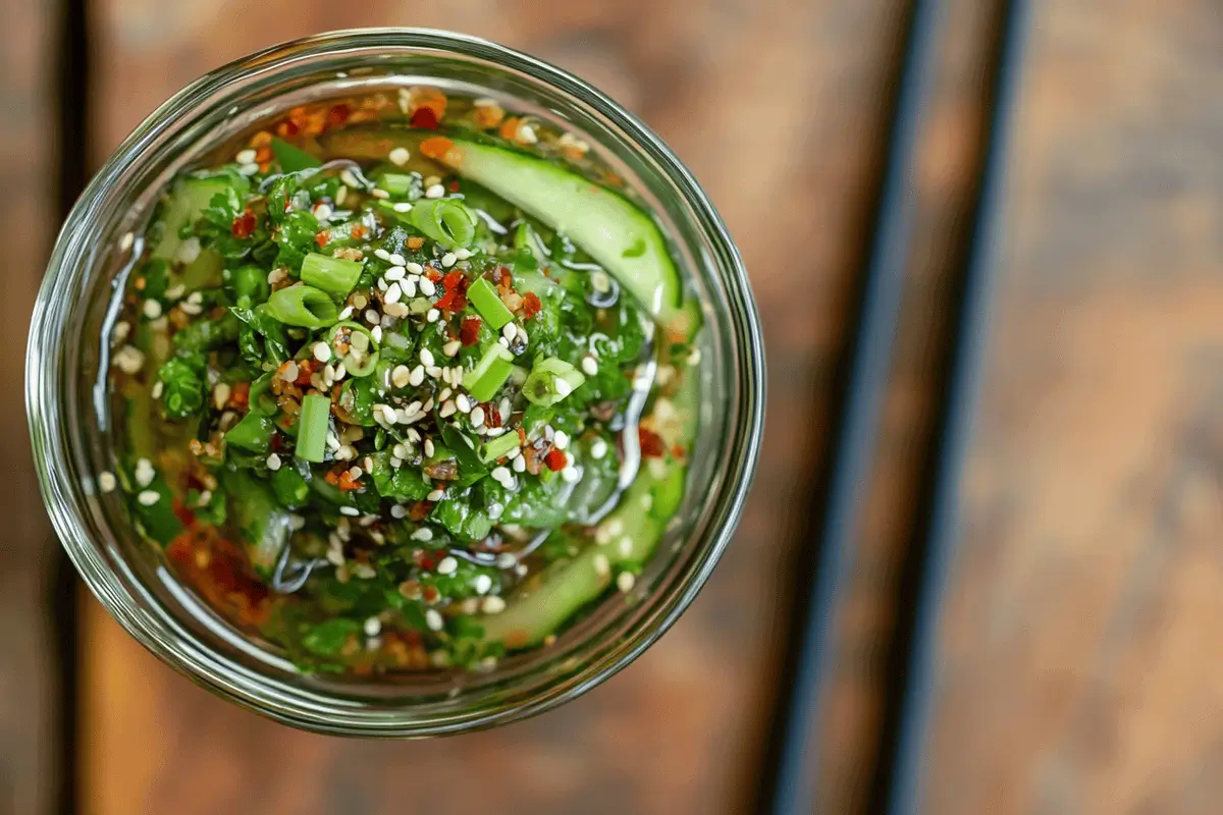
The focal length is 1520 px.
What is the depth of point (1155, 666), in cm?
23.3
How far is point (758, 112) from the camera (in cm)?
22.6
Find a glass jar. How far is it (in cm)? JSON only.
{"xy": [87, 402], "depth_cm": 19.9}
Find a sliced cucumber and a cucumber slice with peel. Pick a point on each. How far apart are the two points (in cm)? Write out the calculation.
Sliced cucumber: at (591, 563), depth ≈ 20.1 cm
Cucumber slice with peel: at (581, 219), depth ≈ 19.3 cm
Difference in the image plane ≈ 4.5 cm
Depth difference = 20.1 - 19.3 = 0.8 cm
Distance = √(difference in the image plane² + depth difference²) = √(4.5² + 0.8²) = 4.6 cm
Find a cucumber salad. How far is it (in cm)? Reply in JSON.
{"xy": [400, 385], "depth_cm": 17.9}
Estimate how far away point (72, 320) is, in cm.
19.5
